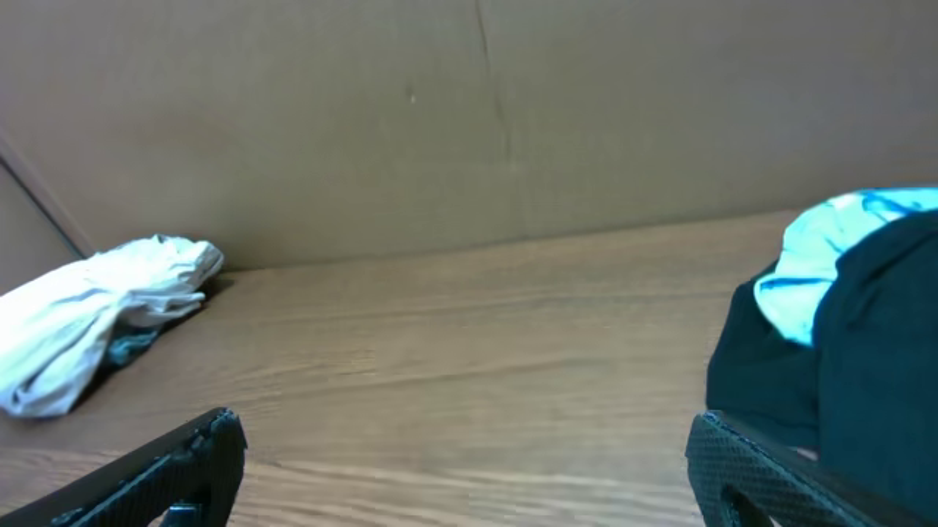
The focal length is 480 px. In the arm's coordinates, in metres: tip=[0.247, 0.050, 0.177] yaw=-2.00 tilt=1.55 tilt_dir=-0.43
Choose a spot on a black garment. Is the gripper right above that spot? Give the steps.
Black garment: at (865, 337)
Spot straight below the gripper: below the picture
Offset right in the picture ≈ 0.233 m
Offset up in the picture ≈ 0.189 m
Picture right, in the arm's axes = (cos(yaw), sin(yaw)) = (cos(-2.00), sin(-2.00)) = (-0.416, -0.909)
Picture up, in the arm's axes = (-sin(yaw), cos(yaw)) = (0.909, -0.416)
Move = offset right × picture right + offset up × picture up = 0.233 × (-0.416, -0.909) + 0.189 × (0.909, -0.416) = (0.075, -0.290) m
Goal = tip + move = (0.247, 0.050) + (0.075, -0.290) = (0.322, -0.240) m
Distance to move = √(0.075² + (-0.290)²) = 0.300 m
Lined up (within 0.02 m)? 0.300 ≥ 0.02, so no
